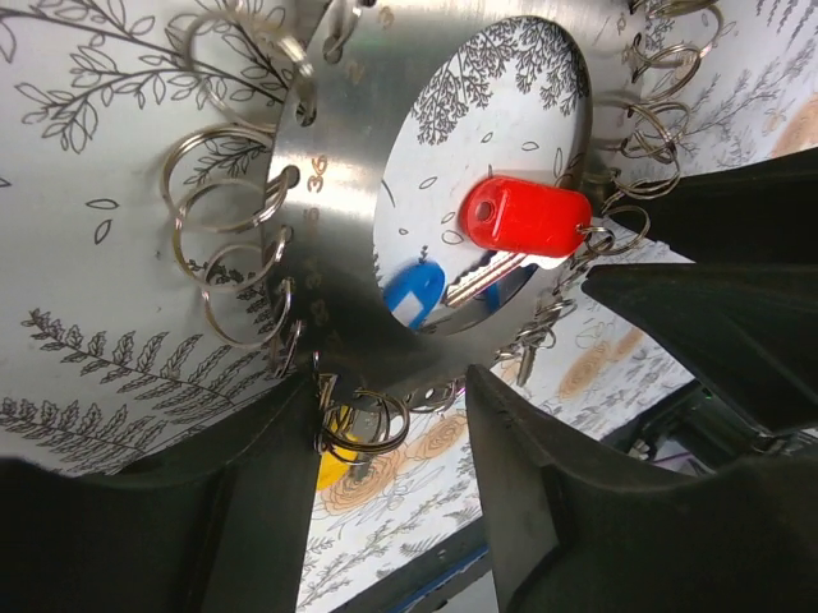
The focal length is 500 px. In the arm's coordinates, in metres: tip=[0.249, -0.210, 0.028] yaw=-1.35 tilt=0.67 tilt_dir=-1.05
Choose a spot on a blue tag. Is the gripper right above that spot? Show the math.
Blue tag: pixel (416, 290)
Going straight down, the gripper lands at: (388, 365)
Gap right in the picture ≈ 0.015 m
Gap up in the picture ≈ 0.018 m
Picture right, in the arm's axes = (cos(yaw), sin(yaw)) = (cos(-1.35), sin(-1.35)) = (0.219, -0.976)
Picture up, in the arm's axes = (-sin(yaw), cos(yaw)) = (0.976, 0.219)
Move = gap right * picture right + gap up * picture up = 0.015 * (0.219, -0.976) + 0.018 * (0.976, 0.219) = (0.021, -0.011) m
Goal = tip + move = (0.249, -0.210) + (0.021, -0.011) = (0.270, -0.221) m
Length of the move = sqrt(0.021^2 + (-0.011)^2) = 0.024 m
Lined up (within 0.02 m)? 0.024 >= 0.02, so no
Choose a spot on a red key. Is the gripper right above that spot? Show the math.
Red key: pixel (518, 216)
Going straight down, the gripper lands at: (388, 365)
Gap right in the picture ≈ 0.048 m
Gap up in the picture ≈ 0.035 m
Picture right, in the arm's axes = (cos(yaw), sin(yaw)) = (cos(-1.35), sin(-1.35)) = (0.219, -0.976)
Picture up, in the arm's axes = (-sin(yaw), cos(yaw)) = (0.976, 0.219)
Move = gap right * picture right + gap up * picture up = 0.048 * (0.219, -0.976) + 0.035 * (0.976, 0.219) = (0.045, -0.039) m
Goal = tip + move = (0.249, -0.210) + (0.045, -0.039) = (0.294, -0.249) m
Length of the move = sqrt(0.045^2 + (-0.039)^2) = 0.060 m
Lined up (within 0.02 m)? 0.060 >= 0.02, so no
